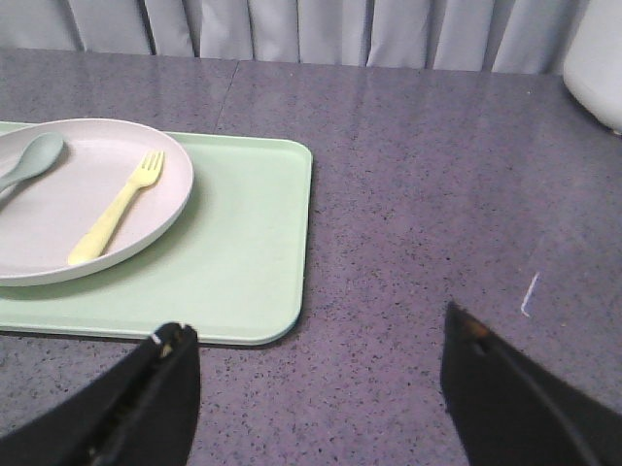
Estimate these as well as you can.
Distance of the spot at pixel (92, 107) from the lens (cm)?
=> 58.8 cm
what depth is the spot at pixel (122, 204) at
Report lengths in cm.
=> 43.4 cm
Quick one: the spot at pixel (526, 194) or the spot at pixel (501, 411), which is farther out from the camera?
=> The spot at pixel (526, 194)
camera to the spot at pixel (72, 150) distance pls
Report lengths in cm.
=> 49.6 cm
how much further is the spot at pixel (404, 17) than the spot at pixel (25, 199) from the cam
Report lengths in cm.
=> 22.5 cm
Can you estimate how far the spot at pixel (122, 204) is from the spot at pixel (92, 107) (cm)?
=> 21.9 cm
